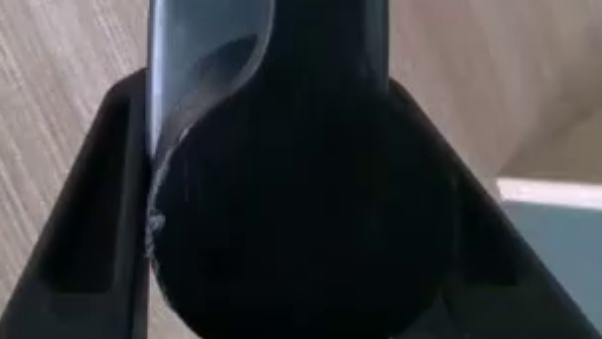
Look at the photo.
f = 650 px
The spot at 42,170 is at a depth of 27.9 cm.
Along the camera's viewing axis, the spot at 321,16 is 6.8 cm out.
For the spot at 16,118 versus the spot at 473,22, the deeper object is the spot at 473,22.
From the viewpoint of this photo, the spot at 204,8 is 9.2 cm away.
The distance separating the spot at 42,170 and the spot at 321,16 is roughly 24.3 cm.
